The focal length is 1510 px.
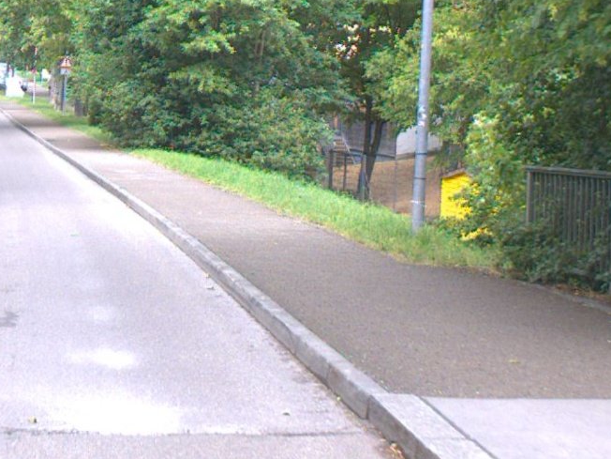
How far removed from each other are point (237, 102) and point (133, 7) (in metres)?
4.16

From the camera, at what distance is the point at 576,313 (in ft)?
38.6

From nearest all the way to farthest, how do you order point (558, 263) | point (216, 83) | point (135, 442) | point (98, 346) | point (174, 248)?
point (135, 442), point (98, 346), point (558, 263), point (174, 248), point (216, 83)

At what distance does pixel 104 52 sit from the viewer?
46.7 metres

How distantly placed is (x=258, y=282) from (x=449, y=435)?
19.6 feet

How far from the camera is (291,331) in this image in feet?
34.2

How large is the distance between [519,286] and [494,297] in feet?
2.83

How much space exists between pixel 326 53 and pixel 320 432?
4421 centimetres

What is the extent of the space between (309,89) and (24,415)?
4168 cm

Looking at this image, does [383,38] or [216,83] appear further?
[383,38]

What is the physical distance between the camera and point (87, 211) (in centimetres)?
2335

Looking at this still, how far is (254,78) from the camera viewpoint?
44.6 metres

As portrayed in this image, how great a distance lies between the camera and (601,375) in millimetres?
8905

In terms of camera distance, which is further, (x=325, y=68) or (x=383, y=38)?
(x=383, y=38)

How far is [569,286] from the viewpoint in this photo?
1408cm

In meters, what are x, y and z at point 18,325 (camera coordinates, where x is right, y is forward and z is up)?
(-2.07, 10.89, -0.67)

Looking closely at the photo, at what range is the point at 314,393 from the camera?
8.77 metres

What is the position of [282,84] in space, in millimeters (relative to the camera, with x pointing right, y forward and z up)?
(-686, 46394, 4221)

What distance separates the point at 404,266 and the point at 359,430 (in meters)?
7.76

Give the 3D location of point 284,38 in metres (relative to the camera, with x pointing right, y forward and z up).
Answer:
(-0.58, 43.09, 5.17)

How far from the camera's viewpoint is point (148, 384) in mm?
8863

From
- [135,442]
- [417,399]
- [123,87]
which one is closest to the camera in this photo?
[135,442]

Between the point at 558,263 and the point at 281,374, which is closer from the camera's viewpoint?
the point at 281,374
